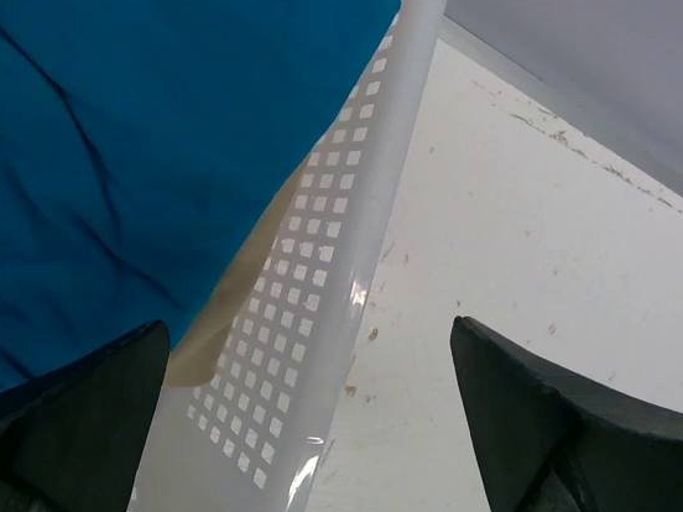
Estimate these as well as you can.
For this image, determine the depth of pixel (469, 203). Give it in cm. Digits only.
34.0
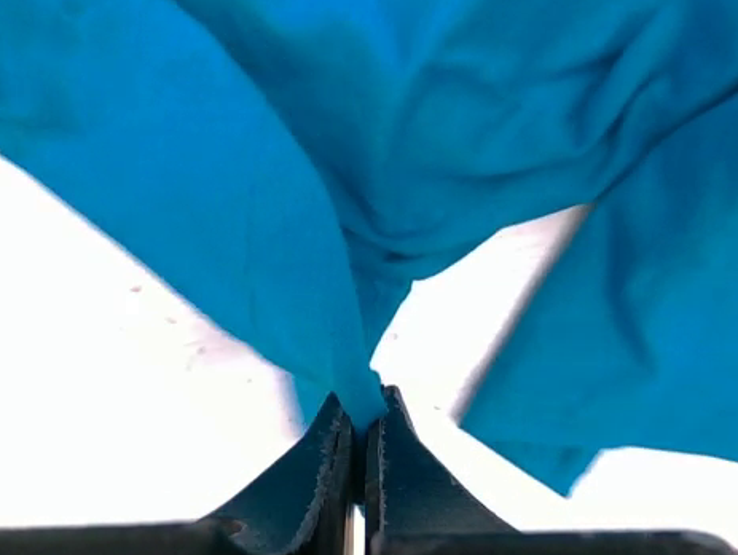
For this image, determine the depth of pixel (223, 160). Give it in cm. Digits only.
18.7
